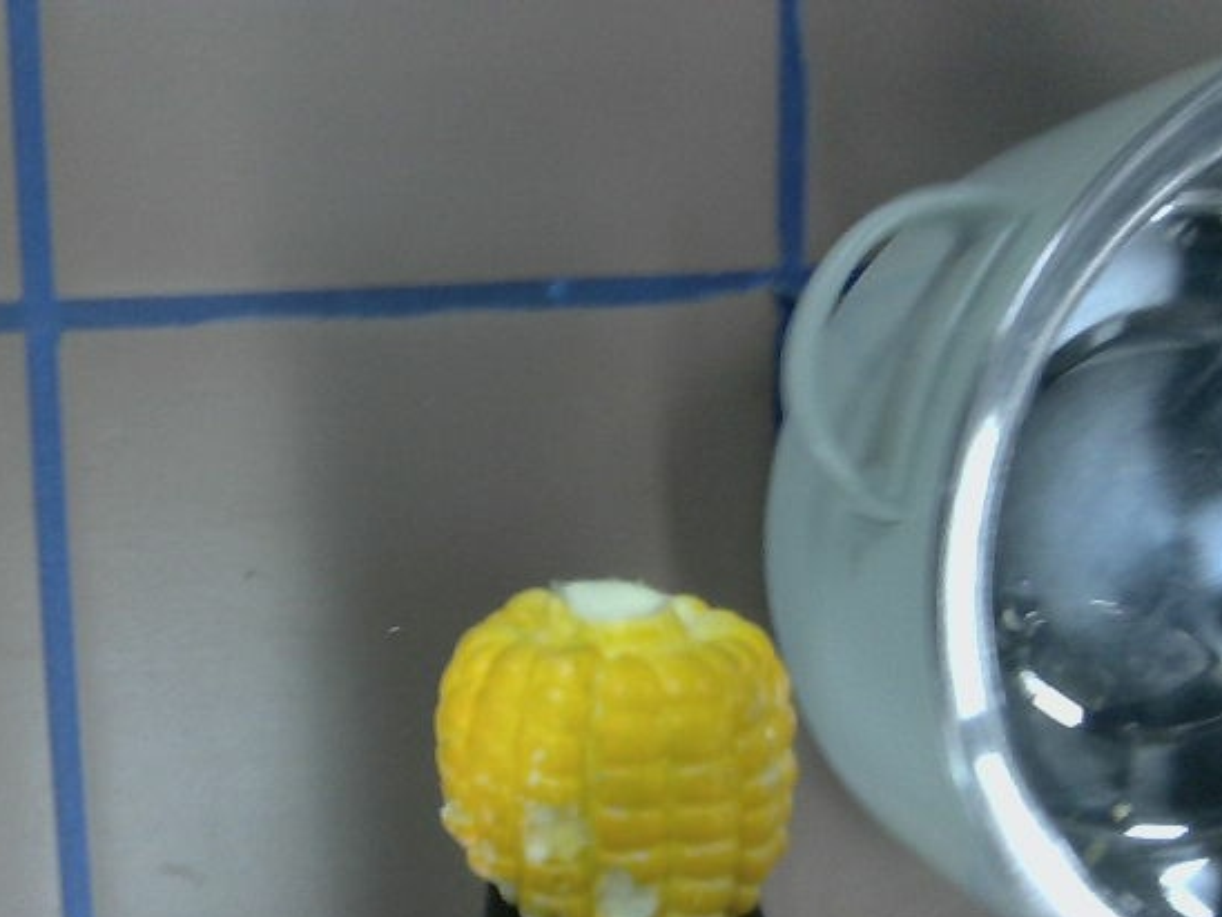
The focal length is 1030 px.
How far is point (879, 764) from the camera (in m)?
0.265
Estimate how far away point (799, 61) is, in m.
0.341
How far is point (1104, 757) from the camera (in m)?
0.323
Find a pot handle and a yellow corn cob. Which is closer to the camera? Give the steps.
Pot handle: at (933, 201), depth ≈ 22.6 cm
Yellow corn cob: at (616, 724), depth ≈ 11.9 cm
Comparison: 11.9 < 22.6
Closer: yellow corn cob
